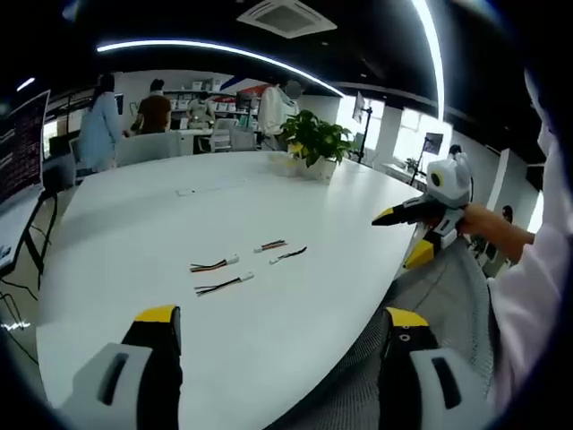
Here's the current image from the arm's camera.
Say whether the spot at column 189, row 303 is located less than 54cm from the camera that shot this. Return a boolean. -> True
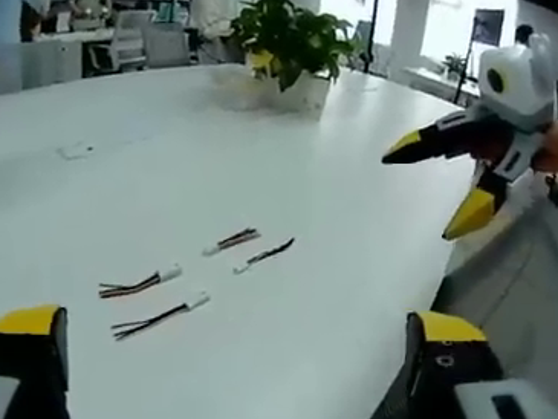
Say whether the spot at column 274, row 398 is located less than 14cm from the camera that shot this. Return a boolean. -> False
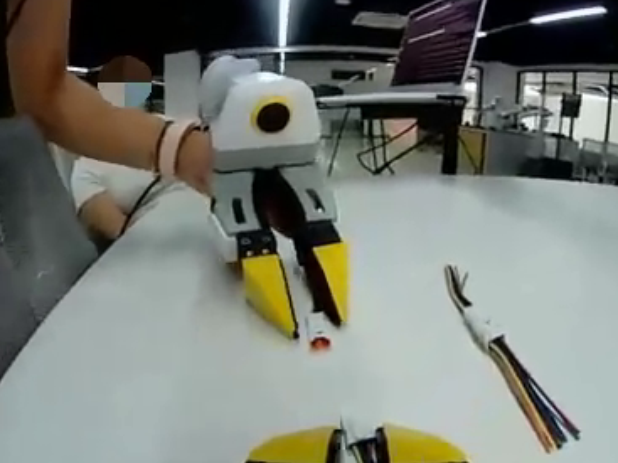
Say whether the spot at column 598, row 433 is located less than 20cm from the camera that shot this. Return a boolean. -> True
